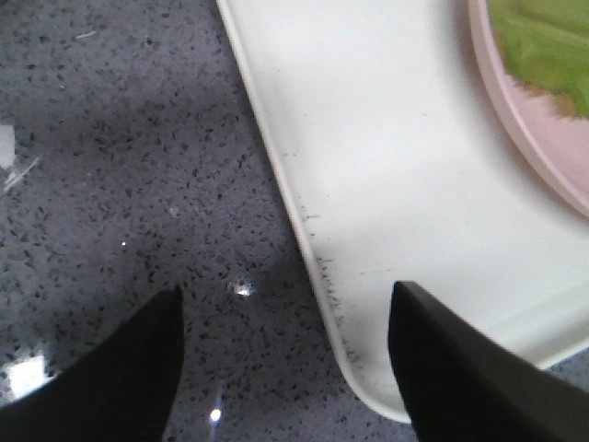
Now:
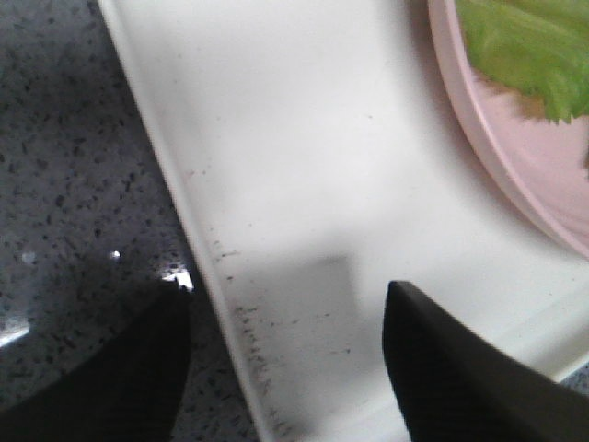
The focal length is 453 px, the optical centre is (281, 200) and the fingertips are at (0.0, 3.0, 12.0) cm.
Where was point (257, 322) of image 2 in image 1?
[333, 270]
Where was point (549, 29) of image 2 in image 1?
[579, 42]
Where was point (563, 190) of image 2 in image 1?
out of view
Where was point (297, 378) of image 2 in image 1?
[363, 318]
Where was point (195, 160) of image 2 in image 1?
[288, 146]
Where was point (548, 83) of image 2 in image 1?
[579, 86]
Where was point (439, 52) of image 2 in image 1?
[481, 65]
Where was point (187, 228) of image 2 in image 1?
[284, 197]
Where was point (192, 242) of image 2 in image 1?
[288, 207]
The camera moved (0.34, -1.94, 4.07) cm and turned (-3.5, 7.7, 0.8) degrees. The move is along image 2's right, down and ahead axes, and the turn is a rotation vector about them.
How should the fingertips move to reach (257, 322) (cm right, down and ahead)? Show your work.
Match in image 1: (333, 270)
Lens distortion: small
Corrected for the turn = (333, 270) rotated by (3.5, -7.7, -0.8) degrees = (272, 241)
Disparity in y = 241 - 322 = -81 px
Pixels from centre = 241 - 200 = 41 px
Depth = (focal length · move down - pixels from centre · move ahead) / disparity = (453 · (-1.94) - 41 · 4.07) / (-81) = (-878.82 - 166.87) / (-81) = -1045.69 / (-81) = 12.9 cm
Right of the camera = (x - centre x) · depth / focal length = (257 - 281) · 12.9 / 453 = -0.7 cm
Down from the camera = (y - centre y) · depth / focal length = (322 - 200) · 12.9 / 453 = 3.5 cm
From the fingertips = (right, down, depth) - fingertips = (-0.7, 3.5, 12.9) - (0.0, 3.0, 12.0) = (-0.7, 0.5, 0.9) cm
Is that point where the fingertips would close? maybe
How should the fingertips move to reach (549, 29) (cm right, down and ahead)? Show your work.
Match in image 1: (579, 42)
Lens distortion: small
Corrected for the turn = (579, 42) rotated by (3.5, -7.7, -0.8) degrees = (502, 20)
Disparity in x = 502 - 549 = -47 px
Pixels from centre = 502 - 281 = 221 px
Depth = (focal length · move right - pixels from centre · move ahead) / disparity = (453 · 0.34 - 221 · 4.07) / (-47) = (154.02 - 899.47) / (-47) = -745.45 / (-47) = 15.9 cm
Right of the camera = (x - centre x) · depth / focal length = (549 - 281) · 15.9 / 453 = 9.4 cm
Down from the camera = (y - centre y) · depth / focal length = (29 - 200) · 15.9 / 453 = -6.0 cm
From the fingertips = (right, down, depth) - fingertips = (9.4, -6.0, 15.9) - (0.0, 3.0, 12.0) = (9.4, -9.0, 3.9) cm
Is that point where the fingertips would close? no
